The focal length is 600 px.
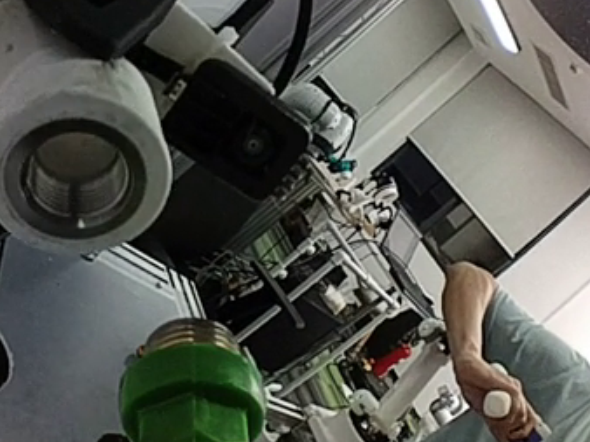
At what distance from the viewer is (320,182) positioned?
3035 mm

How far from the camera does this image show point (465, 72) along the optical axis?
5757mm

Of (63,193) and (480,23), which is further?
(480,23)

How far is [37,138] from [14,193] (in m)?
0.012

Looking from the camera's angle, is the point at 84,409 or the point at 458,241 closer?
the point at 84,409

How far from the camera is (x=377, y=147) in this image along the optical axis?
5.944 meters

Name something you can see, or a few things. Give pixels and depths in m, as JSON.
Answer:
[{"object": "green tap", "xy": [194, 441], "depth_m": 0.088}]

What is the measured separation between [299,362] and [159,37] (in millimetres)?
2751

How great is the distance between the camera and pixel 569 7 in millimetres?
2965

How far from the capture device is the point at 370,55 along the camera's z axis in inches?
217.64

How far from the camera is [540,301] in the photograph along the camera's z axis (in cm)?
470.7

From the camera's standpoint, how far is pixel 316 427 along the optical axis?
3.333 ft

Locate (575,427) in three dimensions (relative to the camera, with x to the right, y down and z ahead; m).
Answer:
(0.478, 0.352, 0.900)

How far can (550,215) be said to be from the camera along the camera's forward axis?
5039mm

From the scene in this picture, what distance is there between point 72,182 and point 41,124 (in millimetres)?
16

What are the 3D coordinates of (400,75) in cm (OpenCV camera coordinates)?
(108.1, -142.6, 579.8)

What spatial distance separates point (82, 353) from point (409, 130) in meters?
5.554

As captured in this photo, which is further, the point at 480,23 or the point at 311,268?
the point at 480,23
